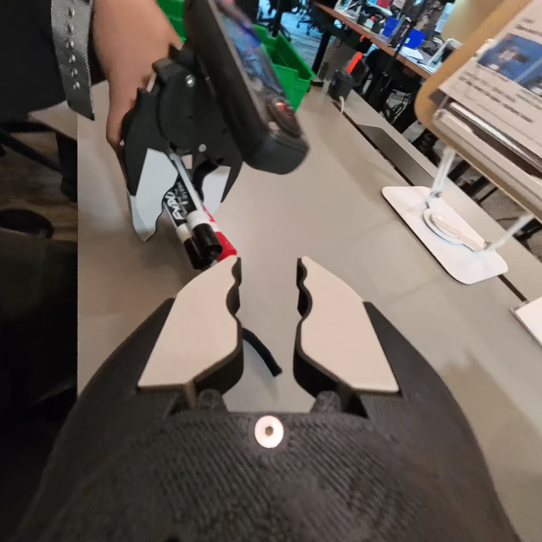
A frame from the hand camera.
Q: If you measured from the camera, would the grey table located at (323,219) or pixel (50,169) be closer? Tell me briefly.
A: The grey table located at (323,219), by the look of it.
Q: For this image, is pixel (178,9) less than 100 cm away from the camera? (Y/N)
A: Y
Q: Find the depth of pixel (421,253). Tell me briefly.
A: It's about 37.6 cm away.
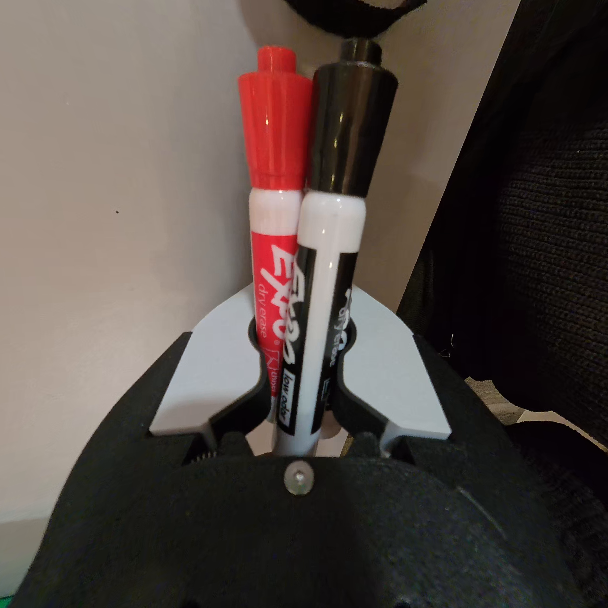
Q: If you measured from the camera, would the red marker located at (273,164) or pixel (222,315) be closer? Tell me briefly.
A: The red marker located at (273,164), by the look of it.
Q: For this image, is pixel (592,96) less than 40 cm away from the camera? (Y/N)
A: Y
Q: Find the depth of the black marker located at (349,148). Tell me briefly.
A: It's about 5.6 cm away.
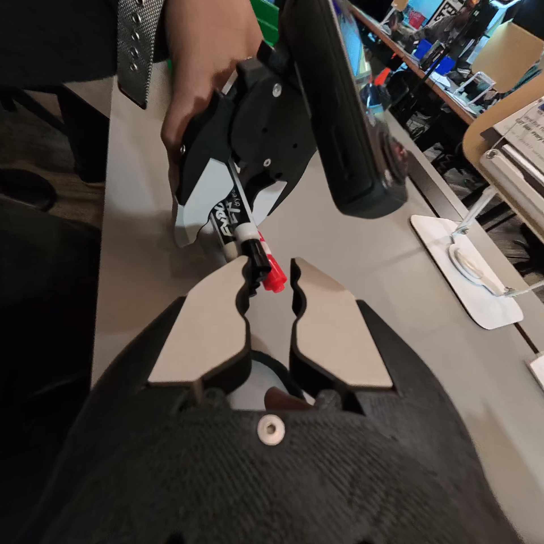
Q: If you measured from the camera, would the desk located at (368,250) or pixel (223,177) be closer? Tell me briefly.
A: Pixel (223,177), by the look of it.
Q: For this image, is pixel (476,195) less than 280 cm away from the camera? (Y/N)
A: Y
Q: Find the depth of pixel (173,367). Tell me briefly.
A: It's about 6.8 cm away.
